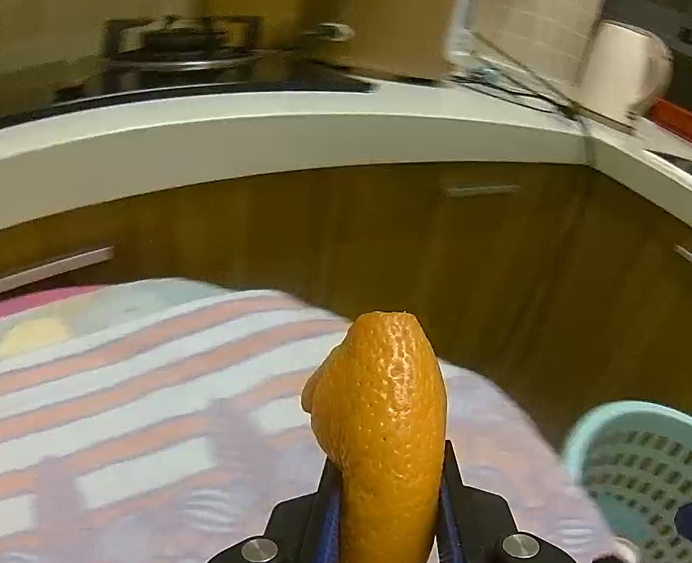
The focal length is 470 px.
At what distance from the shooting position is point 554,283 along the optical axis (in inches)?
30.11

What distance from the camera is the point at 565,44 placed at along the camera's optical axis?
105.3 centimetres

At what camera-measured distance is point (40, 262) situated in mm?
299

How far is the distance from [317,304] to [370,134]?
19.7cm

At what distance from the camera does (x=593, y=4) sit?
3.343ft

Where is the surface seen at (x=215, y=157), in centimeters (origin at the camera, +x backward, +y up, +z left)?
(-34.1, 9.6, 10.0)

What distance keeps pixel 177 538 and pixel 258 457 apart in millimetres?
59

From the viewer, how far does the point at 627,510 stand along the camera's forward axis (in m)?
0.413

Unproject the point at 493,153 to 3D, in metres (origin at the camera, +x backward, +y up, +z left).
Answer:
(-0.525, 0.157, -0.172)

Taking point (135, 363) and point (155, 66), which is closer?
point (135, 363)

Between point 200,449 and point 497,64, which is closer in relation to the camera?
point 200,449

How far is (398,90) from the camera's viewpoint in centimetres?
53.9

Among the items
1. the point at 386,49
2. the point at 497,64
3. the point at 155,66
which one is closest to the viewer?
the point at 155,66

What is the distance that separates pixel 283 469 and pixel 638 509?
1.439ft

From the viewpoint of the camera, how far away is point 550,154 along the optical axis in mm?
592

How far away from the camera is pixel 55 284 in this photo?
1.022 ft

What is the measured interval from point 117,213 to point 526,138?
1.554ft

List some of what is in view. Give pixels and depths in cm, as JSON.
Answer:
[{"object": "light blue perforated basket", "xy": [658, 465], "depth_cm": 38.4}, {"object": "patterned tablecloth", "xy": [12, 450], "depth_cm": 18.9}, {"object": "white counter", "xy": [240, 139], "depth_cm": 34.5}]
